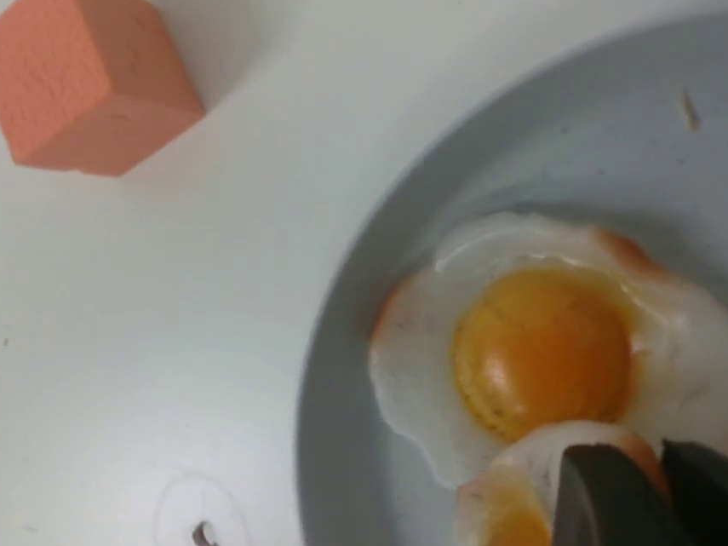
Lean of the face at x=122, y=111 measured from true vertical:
1 degree
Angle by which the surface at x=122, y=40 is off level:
89 degrees
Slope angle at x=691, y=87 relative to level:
29 degrees
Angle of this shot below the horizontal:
67 degrees
